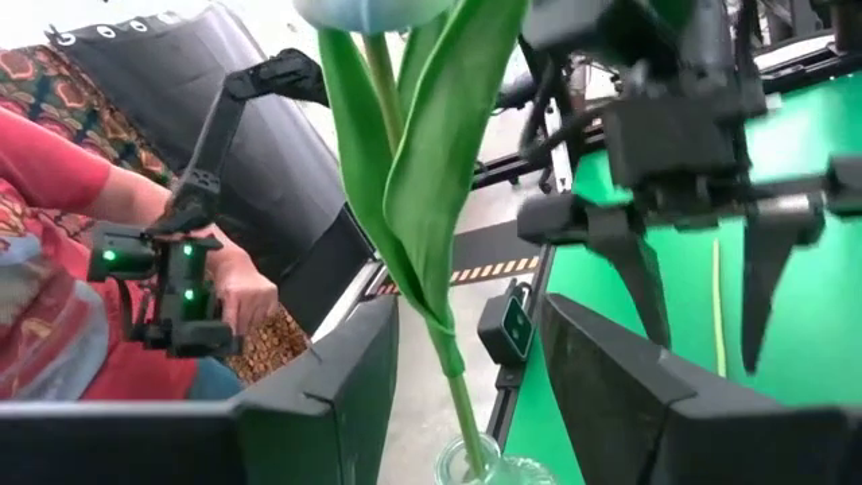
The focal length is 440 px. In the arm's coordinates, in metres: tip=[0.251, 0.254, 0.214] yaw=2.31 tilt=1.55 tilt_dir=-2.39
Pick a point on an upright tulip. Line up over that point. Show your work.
Upright tulip: at (403, 175)
Going straight down, the gripper lands at: (471, 312)
Offset right in the image ≈ 0.005 m (measured in the arm's xy plane; from this camera angle, the point appears left of the landing spot)
Offset up in the image ≈ -0.010 m (measured in the arm's xy plane; from this camera angle, the point appears above the landing spot)
Image right, in the arm's axes = (cos(yaw), sin(yaw)) = (cos(2.31), sin(2.31)) = (-0.674, 0.739)
Image up, in the arm's axes = (-sin(yaw), cos(yaw)) = (-0.739, -0.674)
Move = offset right × image right + offset up × image up = 0.005 × (-0.674, 0.739) + (-0.010) × (-0.739, -0.674) = (0.004, 0.010) m
Target = tip + move = (0.251, 0.254) + (0.004, 0.010) = (0.255, 0.264) m
Distance to move = √(0.004² + 0.010²) = 0.011 m
Lined up to begin with (within 0.02 m)? 0.011 < 0.02, so yes
